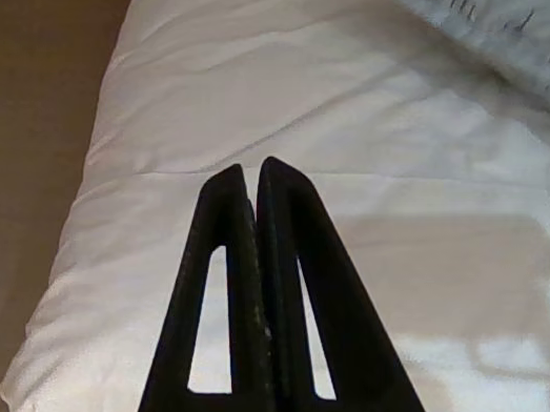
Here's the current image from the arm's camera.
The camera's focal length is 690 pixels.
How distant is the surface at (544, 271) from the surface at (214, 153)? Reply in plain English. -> The surface at (544, 271) lies at a distance from the surface at (214, 153) of about 9.7 in.
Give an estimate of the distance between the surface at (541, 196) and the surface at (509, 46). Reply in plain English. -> The surface at (509, 46) lies at a distance from the surface at (541, 196) of about 4.6 in.
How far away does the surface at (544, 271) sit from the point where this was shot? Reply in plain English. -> The estimated depth of the surface at (544, 271) from the camera is 18.3 in.
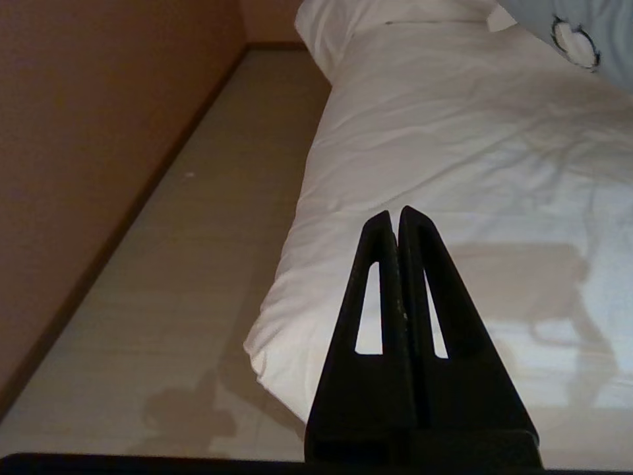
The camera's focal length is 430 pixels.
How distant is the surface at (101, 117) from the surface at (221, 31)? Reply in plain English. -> The surface at (101, 117) lies at a distance from the surface at (221, 31) of about 40.4 in.
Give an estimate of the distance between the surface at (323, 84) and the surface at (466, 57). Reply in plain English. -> The surface at (466, 57) lies at a distance from the surface at (323, 84) of about 51.1 in.
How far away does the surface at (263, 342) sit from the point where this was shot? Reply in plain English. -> The estimated depth of the surface at (263, 342) from the camera is 18.9 in.
